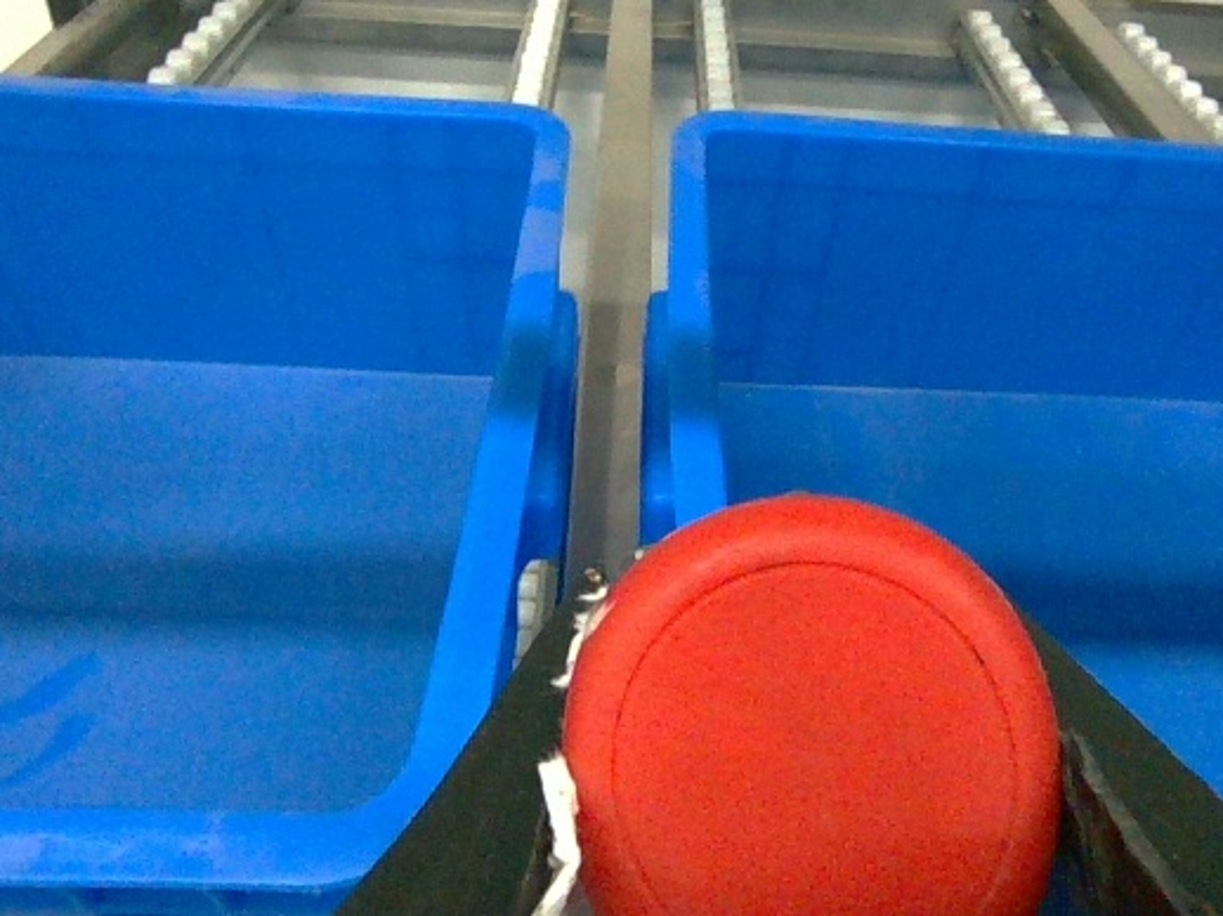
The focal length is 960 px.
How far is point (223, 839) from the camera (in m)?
0.187
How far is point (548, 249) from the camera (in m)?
0.355
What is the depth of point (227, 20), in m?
0.870
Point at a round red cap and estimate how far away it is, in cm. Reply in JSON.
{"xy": [815, 733], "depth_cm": 6.8}
